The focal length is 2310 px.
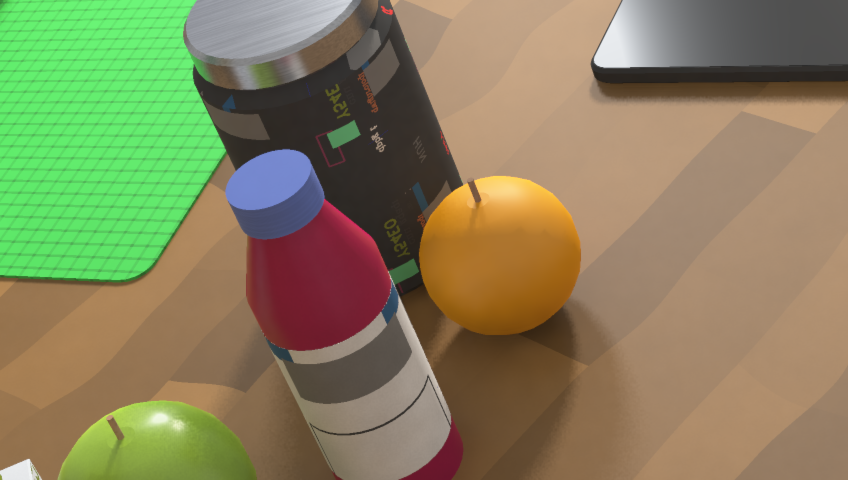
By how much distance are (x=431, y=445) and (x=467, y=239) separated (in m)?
0.079

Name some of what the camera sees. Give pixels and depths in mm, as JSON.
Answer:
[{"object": "bottle", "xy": [339, 328], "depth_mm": 770}]

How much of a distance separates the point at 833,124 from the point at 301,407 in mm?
251

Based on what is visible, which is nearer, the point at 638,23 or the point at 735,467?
the point at 735,467

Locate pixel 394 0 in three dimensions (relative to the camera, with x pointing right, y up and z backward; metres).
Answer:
(-0.014, 0.112, -1.079)

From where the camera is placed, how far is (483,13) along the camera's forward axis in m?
1.047

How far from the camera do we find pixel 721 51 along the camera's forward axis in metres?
0.955

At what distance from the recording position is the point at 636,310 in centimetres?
86.4

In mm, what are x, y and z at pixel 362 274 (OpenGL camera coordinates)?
(-21, -12, -770)

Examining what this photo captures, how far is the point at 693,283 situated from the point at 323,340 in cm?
16.5

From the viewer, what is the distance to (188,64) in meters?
1.091

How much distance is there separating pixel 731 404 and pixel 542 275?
3.35 inches

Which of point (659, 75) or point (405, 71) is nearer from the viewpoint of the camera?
point (405, 71)

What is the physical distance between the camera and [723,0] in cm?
98.1

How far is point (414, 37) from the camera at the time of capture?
1.050 m

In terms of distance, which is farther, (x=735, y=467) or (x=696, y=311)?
(x=696, y=311)

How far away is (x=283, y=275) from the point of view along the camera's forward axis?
2.500 feet

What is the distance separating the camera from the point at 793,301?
0.841m
